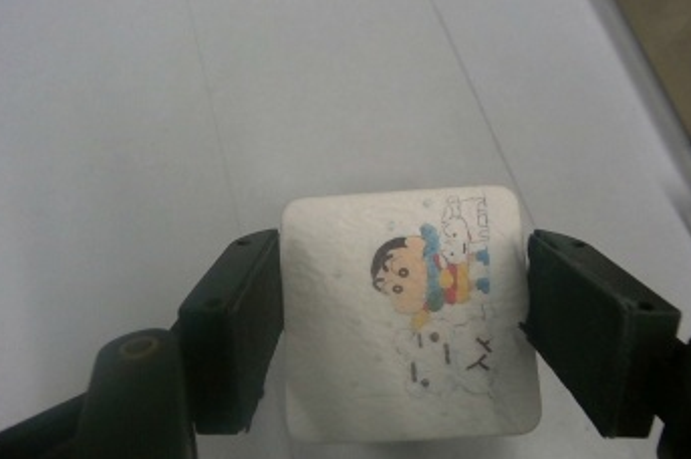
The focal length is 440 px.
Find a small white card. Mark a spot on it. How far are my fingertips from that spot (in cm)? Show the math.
Where the fingertips would meet: pixel (400, 262), depth ≈ 11.2 cm
Small white card: pixel (411, 355), depth ≈ 8.5 cm
Forward = object depth - fingertip depth = 8.5 - 11.2 = -2.7 cm
Right of the fingertips ≈ 0.0 cm
Down from the fingertips ≈ 1.6 cm
Straight-line distance = √(forward² + right² + down²) = √((-2.7)² + 0.0² + 1.6²) = 3.1 cm
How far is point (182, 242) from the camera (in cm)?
13.8
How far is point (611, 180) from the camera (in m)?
0.148
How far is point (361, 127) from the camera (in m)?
0.152
